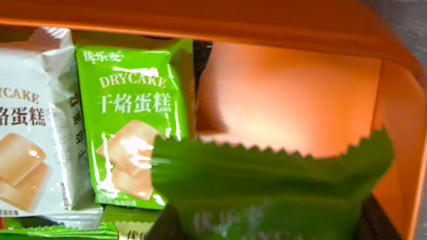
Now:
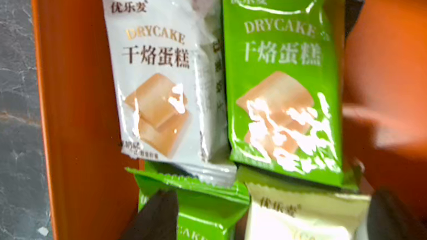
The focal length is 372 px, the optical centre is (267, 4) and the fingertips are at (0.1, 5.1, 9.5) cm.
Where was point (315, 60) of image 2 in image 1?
[167, 107]
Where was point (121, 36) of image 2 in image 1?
out of view
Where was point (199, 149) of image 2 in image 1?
[62, 199]
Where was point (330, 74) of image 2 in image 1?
[182, 118]
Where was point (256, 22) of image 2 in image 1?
[111, 77]
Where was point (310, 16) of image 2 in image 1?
[159, 70]
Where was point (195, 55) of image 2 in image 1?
[51, 113]
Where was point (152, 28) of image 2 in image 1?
[2, 90]
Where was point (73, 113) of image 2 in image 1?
out of view
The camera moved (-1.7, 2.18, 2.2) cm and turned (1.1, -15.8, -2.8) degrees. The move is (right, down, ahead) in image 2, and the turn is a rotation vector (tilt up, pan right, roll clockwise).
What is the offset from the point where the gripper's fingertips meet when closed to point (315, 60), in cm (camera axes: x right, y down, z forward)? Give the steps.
Match in image 1: (167, 107)
Lens distortion: small, but non-square pixels can throw off triangulation
Estimated depth ~ 13.3 cm
Right of the camera = (x - centre x) * depth / focal length = (315 - 267) * 13.3 / 372 = 1.7 cm
Down from the camera = (y - centre y) * depth / focal length = (60 - 4) * 13.3 / 372 = 2.0 cm
Offset = (right, down, depth) - fingertips = (1.7, 2.0, 13.3) - (0.1, 5.1, 9.5) = (1.6, -3.1, 3.8) cm
Between the fingers? no
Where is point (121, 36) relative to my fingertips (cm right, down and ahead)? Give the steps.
Match in image 1: out of view, so can't triangulate
Estimated depth ~ 15.0 cm
Right of the camera = (x - centre x) * depth / focal length = (121 - 267) * 15.0 / 372 = -5.9 cm
Down from the camera = (y - centre y) * depth / focal length = (36 - 4) * 15.0 / 372 = 1.3 cm
Offset = (right, down, depth) - fingertips = (-5.9, 1.3, 15.0) - (0.1, 5.1, 9.5) = (-6.0, -3.8, 5.5) cm
Between the fingers? no
